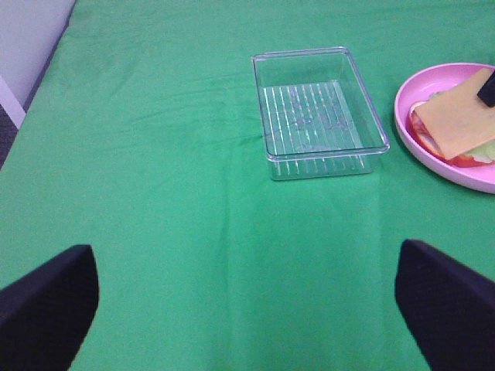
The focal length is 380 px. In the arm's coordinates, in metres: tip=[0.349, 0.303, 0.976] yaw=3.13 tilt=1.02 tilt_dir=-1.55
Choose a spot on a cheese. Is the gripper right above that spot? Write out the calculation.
Cheese: at (458, 120)
Where the gripper would land: below the image
Error right in the image ≈ 0.245 m
Error up in the image ≈ 0.272 m
Image right, in the arm's axes = (cos(yaw), sin(yaw)) = (cos(3.13), sin(3.13)) = (-1.000, 0.012)
Image up, in the arm's axes = (-sin(yaw), cos(yaw)) = (-0.012, -1.000)
Move = error right * image right + error up * image up = 0.245 * (-1.000, 0.012) + 0.272 * (-0.012, -1.000) = (-0.248, -0.269) m
Target = tip + move = (0.349, 0.303) + (-0.248, -0.269) = (0.101, 0.034) m
Length of the move = sqrt((-0.248)^2 + (-0.269)^2) = 0.366 m
Lined up (within 0.02 m)? 0.366 >= 0.02, so no
